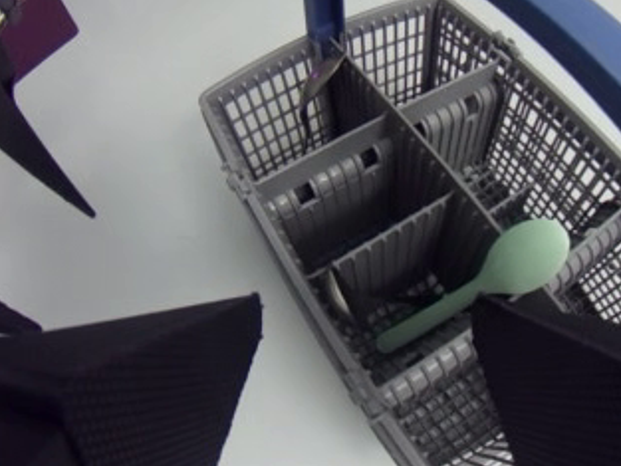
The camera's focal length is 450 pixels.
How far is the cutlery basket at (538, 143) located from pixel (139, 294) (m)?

I'd say 0.274 metres.

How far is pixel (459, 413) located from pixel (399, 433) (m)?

I'd say 0.116 metres.

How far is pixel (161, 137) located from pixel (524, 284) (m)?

I'd say 0.310 metres.

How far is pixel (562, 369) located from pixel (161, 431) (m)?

I'd say 0.070 metres.

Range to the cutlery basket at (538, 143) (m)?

Around 0.214 metres.

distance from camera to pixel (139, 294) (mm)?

304 millimetres from the camera.

